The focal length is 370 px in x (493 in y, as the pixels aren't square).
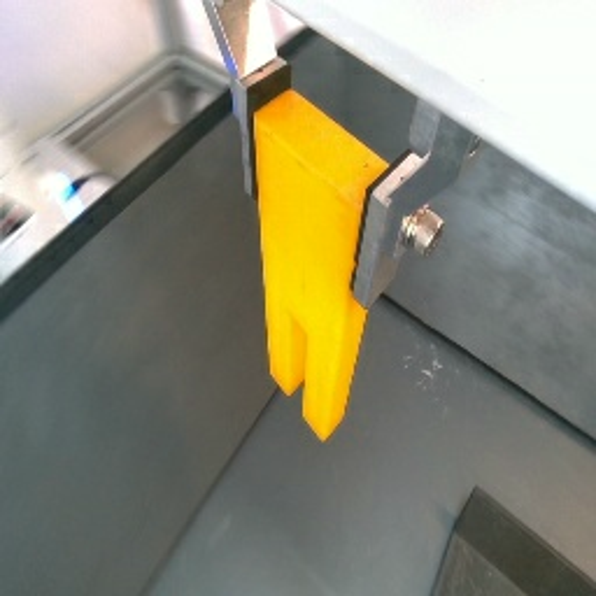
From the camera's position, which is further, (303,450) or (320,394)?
(303,450)

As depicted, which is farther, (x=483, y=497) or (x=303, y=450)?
(x=303, y=450)

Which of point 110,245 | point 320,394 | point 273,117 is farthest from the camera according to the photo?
point 110,245

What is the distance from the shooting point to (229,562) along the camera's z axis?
0.341m

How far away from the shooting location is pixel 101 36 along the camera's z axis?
2.342ft

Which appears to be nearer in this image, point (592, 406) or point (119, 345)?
point (119, 345)

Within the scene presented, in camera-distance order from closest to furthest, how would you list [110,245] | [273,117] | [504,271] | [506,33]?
1. [506,33]
2. [273,117]
3. [110,245]
4. [504,271]

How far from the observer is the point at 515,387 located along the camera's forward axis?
41.3 centimetres

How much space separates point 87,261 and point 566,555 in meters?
0.475

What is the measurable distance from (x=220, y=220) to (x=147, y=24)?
0.600 m

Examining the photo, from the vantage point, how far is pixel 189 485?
0.351 m

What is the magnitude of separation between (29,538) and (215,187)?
27.4 centimetres

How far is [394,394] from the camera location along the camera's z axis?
414 millimetres

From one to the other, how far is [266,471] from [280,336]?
0.671ft

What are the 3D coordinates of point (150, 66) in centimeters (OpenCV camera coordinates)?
(-31.1, -38.8, 79.8)

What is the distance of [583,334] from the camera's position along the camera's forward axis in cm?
37.6

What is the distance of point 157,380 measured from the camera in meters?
0.336

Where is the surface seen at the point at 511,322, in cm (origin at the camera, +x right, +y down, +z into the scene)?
(24.6, 1.8, 40.4)

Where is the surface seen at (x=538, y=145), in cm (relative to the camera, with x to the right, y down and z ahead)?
(4.4, -2.0, 6.3)

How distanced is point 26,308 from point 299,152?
0.858ft

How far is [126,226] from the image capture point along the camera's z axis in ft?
1.061

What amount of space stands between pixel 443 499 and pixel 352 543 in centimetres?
9.8

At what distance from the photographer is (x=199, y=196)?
1.194 feet
